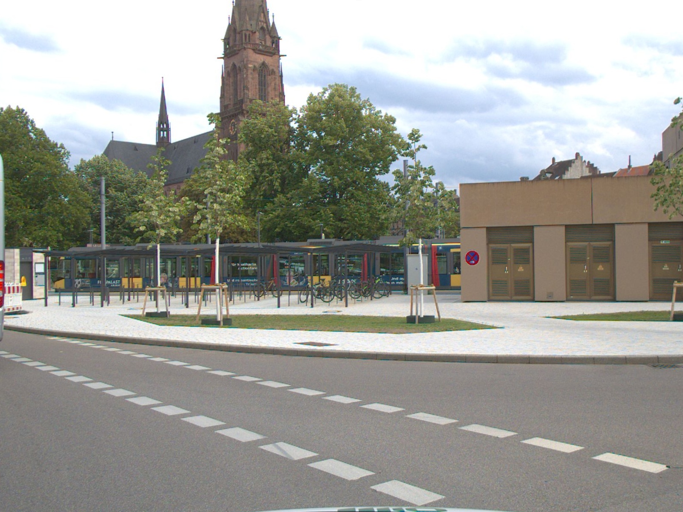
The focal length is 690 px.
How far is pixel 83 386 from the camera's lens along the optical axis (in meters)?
8.87

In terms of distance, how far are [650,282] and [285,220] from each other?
51.8 m

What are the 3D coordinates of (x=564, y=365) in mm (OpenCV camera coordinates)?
(3445, 1604, 10567)

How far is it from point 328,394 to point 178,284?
127 feet

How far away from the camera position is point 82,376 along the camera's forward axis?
9718 millimetres

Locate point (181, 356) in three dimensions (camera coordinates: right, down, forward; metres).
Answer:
(-2.77, 1.66, 12.05)

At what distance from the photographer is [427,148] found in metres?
21.1

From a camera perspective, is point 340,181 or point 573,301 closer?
point 573,301

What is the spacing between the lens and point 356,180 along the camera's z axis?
74836mm

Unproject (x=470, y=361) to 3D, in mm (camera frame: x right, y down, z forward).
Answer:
(2110, 1640, 11228)

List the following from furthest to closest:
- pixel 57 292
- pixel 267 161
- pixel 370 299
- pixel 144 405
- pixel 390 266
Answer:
pixel 267 161
pixel 57 292
pixel 390 266
pixel 370 299
pixel 144 405

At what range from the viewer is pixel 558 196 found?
26.6m

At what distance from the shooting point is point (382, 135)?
7251cm

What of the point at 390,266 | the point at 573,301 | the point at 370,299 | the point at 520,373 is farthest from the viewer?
the point at 390,266

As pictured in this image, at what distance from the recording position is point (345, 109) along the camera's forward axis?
72.1m

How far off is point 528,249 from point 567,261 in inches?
60.4

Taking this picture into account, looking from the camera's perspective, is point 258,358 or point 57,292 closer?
point 258,358

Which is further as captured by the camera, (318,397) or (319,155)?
(319,155)

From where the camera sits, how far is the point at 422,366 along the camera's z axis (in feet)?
34.4

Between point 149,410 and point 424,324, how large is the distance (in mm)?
13427

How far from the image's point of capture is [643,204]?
25.5 m

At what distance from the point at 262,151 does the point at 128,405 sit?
242 ft

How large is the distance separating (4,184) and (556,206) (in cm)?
2118
